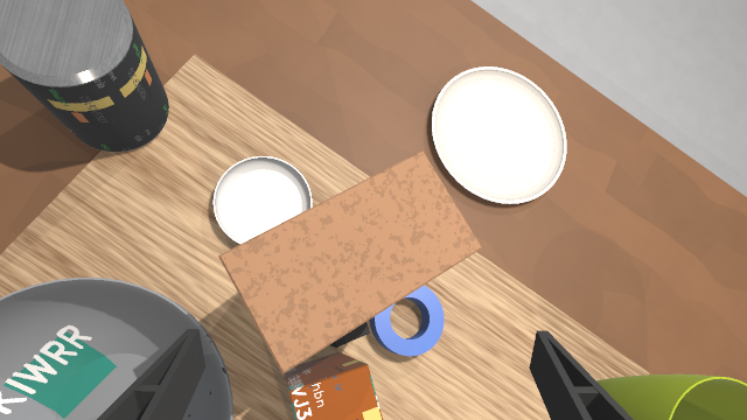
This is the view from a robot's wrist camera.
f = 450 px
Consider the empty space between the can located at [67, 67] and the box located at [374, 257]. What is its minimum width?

around 13.5 cm

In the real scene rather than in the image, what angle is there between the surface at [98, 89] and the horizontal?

around 90 degrees

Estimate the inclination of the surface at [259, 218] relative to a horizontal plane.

around 0 degrees

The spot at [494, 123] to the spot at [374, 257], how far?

around 28.6 cm

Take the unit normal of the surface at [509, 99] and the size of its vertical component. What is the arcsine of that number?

around 90 degrees

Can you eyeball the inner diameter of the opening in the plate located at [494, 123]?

around 13.1 cm

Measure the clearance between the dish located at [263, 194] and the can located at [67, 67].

around 6.2 cm

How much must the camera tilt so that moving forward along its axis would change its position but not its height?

around 71 degrees

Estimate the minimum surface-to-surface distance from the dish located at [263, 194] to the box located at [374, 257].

around 1.3 cm

